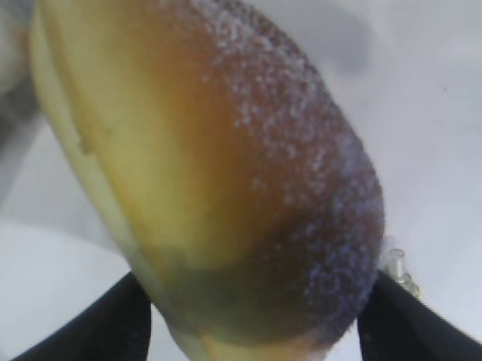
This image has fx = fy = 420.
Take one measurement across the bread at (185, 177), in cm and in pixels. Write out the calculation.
Actual size ~ 4.9 cm
Endpoints: (106, 224), (328, 94)
Size in pixels = sqrt((328 - 106)**2 + (224 - 94)**2) = 257 px
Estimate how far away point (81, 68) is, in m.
0.07
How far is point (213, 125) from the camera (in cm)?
6.8
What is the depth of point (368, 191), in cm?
8.1
